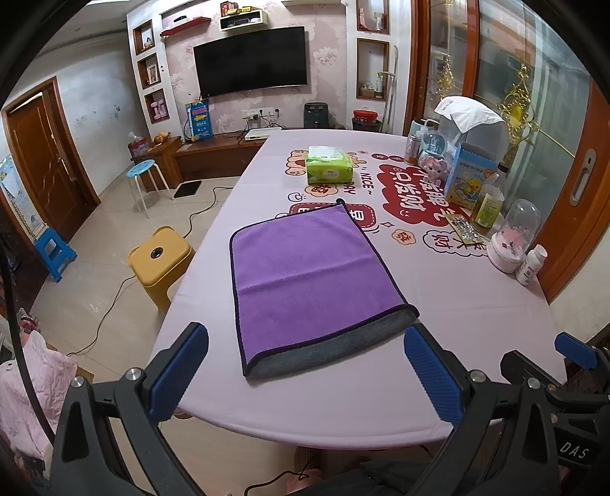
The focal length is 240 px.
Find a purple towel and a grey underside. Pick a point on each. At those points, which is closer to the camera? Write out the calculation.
Purple towel: pixel (316, 295), depth ≈ 40.9 cm
Grey underside: pixel (310, 355), depth ≈ 32.6 cm
Depths: 32.6 < 40.9
Closer: grey underside
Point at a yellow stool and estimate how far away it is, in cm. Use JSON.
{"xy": [159, 262], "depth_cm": 89.2}
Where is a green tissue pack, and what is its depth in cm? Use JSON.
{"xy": [327, 164], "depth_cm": 61.7}
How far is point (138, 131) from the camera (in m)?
2.634
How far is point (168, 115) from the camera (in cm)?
194.7
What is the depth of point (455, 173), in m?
0.526
